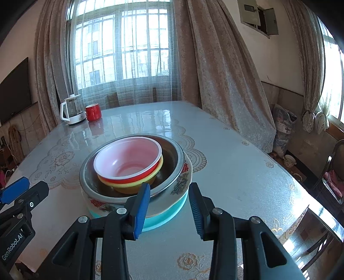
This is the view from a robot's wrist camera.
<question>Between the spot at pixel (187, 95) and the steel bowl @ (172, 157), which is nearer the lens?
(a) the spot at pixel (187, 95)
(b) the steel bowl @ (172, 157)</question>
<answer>b</answer>
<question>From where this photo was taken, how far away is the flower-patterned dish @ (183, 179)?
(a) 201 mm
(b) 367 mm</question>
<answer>a</answer>
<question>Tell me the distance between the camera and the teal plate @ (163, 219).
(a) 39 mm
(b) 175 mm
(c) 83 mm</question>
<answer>b</answer>
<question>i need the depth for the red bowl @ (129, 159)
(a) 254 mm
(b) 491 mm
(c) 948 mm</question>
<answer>a</answer>
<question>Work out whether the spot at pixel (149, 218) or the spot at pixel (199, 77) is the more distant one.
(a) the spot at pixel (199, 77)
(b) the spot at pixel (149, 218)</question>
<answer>a</answer>
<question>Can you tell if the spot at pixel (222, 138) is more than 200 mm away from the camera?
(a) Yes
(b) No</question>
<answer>a</answer>
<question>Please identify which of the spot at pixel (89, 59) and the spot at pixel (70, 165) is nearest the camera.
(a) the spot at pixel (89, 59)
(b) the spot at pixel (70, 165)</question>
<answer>b</answer>
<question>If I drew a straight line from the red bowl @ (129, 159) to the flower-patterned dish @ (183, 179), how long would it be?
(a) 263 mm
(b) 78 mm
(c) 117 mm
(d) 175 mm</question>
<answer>c</answer>
